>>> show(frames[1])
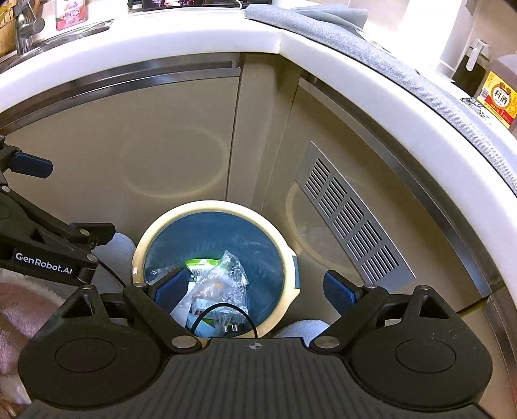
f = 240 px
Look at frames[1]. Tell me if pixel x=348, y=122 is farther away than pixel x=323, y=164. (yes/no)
no
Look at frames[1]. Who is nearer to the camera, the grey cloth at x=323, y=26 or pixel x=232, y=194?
the grey cloth at x=323, y=26
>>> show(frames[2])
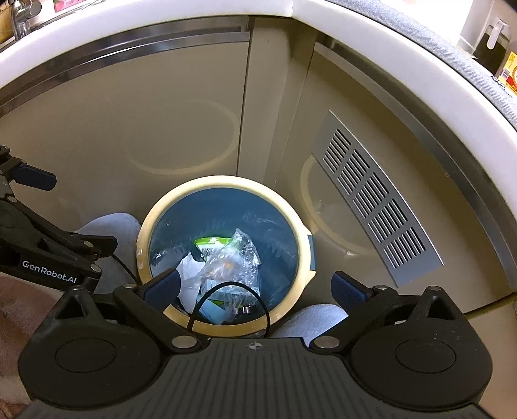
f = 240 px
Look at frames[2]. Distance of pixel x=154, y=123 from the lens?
approx. 0.303 meters
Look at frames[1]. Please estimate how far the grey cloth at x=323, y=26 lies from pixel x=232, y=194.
approx. 0.377 meters
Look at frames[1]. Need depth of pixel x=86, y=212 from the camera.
approx. 0.341 meters
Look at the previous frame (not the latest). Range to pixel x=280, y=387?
approx. 0.041 meters
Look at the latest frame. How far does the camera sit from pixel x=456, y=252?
approx. 0.175 meters
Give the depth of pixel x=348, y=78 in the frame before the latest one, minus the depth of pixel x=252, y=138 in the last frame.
-0.220 meters
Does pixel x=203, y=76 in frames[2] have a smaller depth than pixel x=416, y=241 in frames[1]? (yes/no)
no
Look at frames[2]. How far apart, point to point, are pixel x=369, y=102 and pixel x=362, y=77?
approx. 0.030 meters
